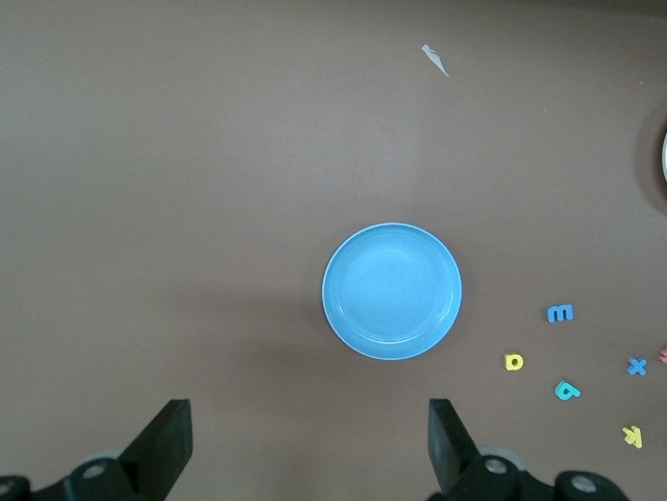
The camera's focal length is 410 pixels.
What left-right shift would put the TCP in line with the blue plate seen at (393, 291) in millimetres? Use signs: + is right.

92

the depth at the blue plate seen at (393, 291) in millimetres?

591

